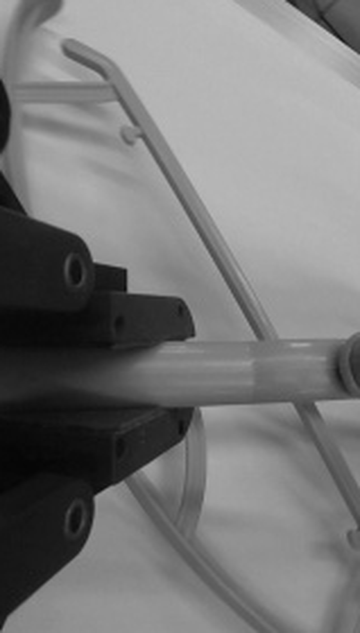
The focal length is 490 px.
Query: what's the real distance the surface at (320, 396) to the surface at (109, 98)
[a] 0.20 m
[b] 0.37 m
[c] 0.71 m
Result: [a]
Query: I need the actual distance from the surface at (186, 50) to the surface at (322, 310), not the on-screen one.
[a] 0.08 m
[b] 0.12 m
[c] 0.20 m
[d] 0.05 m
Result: [c]
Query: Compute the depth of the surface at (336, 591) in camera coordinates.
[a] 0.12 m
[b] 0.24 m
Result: [b]
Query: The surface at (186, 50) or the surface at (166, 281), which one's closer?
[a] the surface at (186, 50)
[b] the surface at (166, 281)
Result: [b]
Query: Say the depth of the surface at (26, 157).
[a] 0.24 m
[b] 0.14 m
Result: [a]
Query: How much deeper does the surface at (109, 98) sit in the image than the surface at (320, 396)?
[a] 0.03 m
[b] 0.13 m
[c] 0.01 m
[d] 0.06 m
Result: [b]
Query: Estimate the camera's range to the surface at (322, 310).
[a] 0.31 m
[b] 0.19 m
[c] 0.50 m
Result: [a]
